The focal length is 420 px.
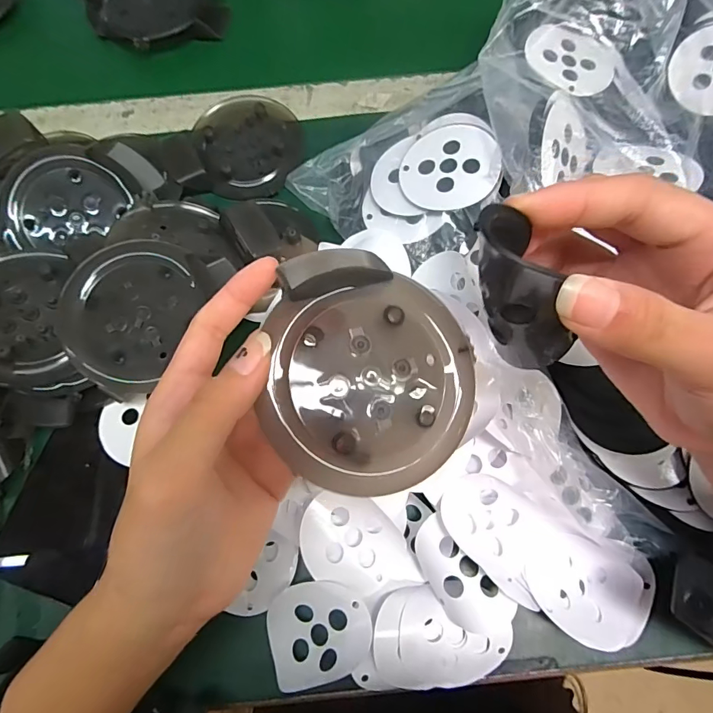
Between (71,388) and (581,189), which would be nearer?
(581,189)

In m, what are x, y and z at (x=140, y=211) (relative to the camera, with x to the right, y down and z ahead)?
(-0.139, -0.093, 0.278)

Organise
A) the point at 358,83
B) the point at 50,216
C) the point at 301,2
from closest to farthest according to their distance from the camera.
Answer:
the point at 50,216
the point at 358,83
the point at 301,2

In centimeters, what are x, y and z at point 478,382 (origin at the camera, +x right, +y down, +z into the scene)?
(6.6, 1.5, 22.4)

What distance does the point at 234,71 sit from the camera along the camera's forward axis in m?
0.753

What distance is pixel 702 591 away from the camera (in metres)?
0.185

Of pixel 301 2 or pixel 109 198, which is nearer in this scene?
pixel 109 198

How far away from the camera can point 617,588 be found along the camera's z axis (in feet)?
0.753

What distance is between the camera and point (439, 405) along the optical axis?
17.3 centimetres

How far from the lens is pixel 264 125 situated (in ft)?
1.128

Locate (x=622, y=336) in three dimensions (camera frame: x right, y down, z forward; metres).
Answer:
(0.077, -0.006, 0.122)

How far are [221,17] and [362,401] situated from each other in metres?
0.397

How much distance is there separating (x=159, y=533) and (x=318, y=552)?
0.402 ft

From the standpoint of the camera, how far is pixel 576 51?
0.291 meters

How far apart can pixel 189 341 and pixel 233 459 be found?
53 millimetres

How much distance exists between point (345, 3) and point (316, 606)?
912 millimetres

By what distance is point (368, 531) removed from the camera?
243mm

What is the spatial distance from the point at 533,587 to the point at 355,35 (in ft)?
3.038

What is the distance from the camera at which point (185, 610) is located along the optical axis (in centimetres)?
15.1

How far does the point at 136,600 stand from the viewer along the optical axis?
138mm

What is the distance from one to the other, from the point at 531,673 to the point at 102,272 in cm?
33.1

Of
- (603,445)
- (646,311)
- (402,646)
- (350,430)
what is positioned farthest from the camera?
(603,445)

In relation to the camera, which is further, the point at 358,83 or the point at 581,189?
the point at 358,83
